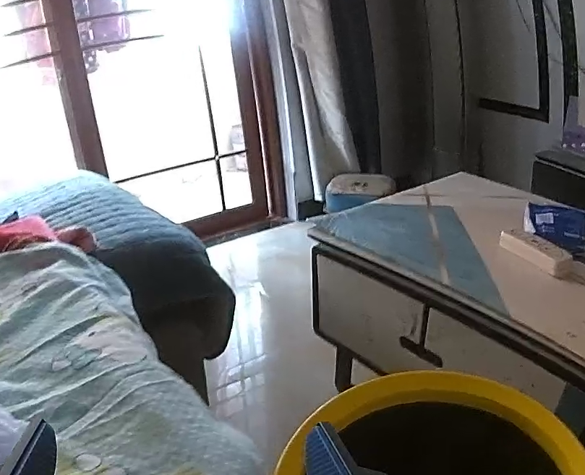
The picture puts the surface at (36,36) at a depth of 1.41 m.
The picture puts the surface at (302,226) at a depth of 2.16 m.
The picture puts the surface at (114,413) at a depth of 0.26 m.
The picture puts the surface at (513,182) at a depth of 2.18 m.
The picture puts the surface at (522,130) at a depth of 2.05 m.
